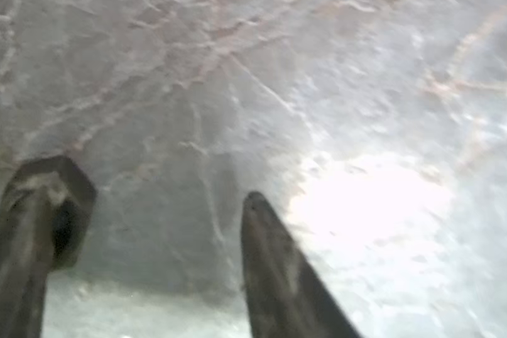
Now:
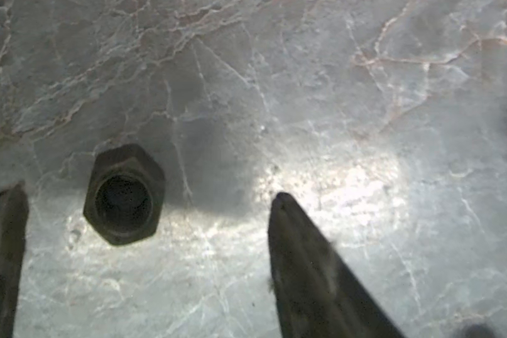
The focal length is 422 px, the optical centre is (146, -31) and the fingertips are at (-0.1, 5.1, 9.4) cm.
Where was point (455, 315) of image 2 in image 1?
out of view
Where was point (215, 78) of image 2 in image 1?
[252, 103]
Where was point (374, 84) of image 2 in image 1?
[448, 115]
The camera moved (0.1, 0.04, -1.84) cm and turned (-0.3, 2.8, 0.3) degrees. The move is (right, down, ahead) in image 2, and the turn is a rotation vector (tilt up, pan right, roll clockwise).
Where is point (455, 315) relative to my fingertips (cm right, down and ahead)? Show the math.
Match in image 1: out of view, so can't triangulate
Depth by eye ≈ 12.3 cm
Right of the camera ≈ 9.0 cm
Down from the camera ≈ 9.5 cm
From the fingertips = (right, down, depth) - fingertips = (9.0, 9.5, 12.3) - (-0.1, 5.1, 9.4) = (9.1, 4.4, 2.9) cm
If I closed now, would that point be between the fingertips? no
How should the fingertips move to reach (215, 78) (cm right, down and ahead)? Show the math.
Match in image 1: (252, 103)
Lens distortion: small
Without the rotation = (252, 103) rotated by (0.3, -2.8, -0.3) degrees = (231, 99)
Shift in y = 99 - 78 = 21 px
Pixels from centre = 99 - (-31) = 130 px
Depth = (focal length · move down - pixels from centre · move ahead) / shift = (422 · 0.04 - 130 · (-1.84)) / 21 = (16.88 - (-239.2)) / 21 = 256.08 / 21 = 12.2 cm
Right of the camera ≈ 2.0 cm
Down from the camera ≈ 2.9 cm
From the fingertips = (right, down, depth) - fingertips = (2.0, 2.9, 12.2) - (-0.1, 5.1, 9.4) = (2.1, -2.2, 2.8) cm
If I closed now, would that point be between the fingertips? no
